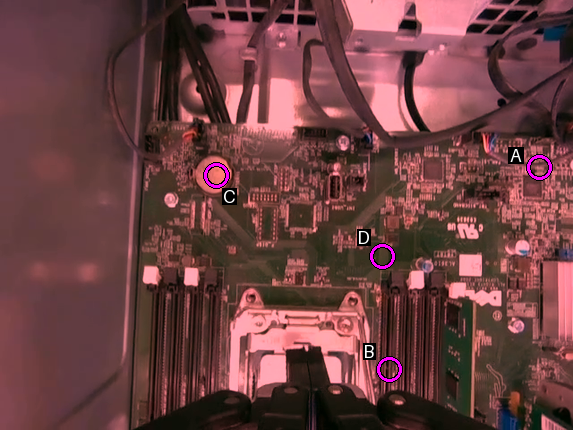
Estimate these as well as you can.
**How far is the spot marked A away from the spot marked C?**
Looks like 18 cm.

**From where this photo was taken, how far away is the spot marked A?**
I'd estimate 20 cm.

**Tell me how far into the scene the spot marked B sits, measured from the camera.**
The depth is 19 cm.

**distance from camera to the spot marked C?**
It's roughly 19 cm from the lens.

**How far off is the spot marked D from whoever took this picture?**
About 20 cm.

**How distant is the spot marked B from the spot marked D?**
Somewhere around 6 cm.

